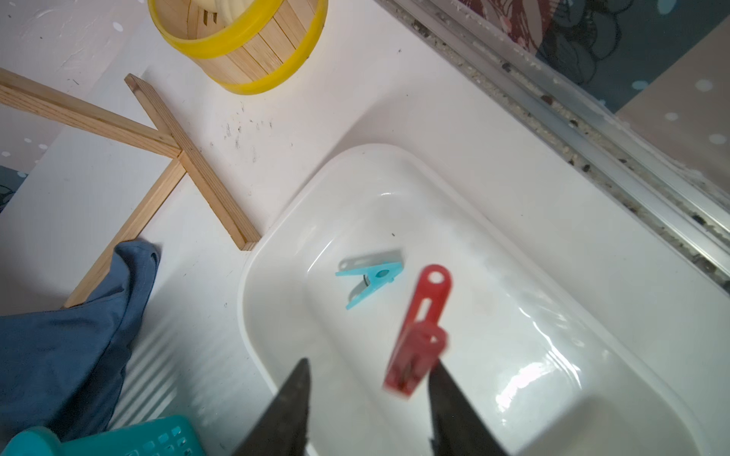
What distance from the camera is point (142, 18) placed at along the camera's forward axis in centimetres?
37.7

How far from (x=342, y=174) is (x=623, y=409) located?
0.677 ft

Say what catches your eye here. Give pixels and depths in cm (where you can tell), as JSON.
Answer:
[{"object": "blurred red clothespin", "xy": [419, 336]}, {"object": "light blue clothespin", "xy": [372, 276], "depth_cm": 20.7}]

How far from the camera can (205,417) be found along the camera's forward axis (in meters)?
0.250

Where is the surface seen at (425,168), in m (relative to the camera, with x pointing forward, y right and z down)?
(0.154, 0.036, -0.032)

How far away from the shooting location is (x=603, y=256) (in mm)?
171

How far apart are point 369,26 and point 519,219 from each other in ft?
0.702

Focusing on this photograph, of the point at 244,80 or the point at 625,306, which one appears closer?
the point at 625,306

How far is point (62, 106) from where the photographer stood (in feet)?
0.600

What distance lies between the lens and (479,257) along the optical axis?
185mm

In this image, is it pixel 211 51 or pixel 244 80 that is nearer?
pixel 211 51

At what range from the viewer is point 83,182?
35.0 cm

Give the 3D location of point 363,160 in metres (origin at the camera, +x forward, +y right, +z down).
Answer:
(0.171, -0.002, -0.040)

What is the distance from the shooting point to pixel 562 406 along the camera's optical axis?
170 millimetres

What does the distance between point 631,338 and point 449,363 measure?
0.115m

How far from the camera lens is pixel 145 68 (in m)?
0.338

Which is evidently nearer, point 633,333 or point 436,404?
point 436,404
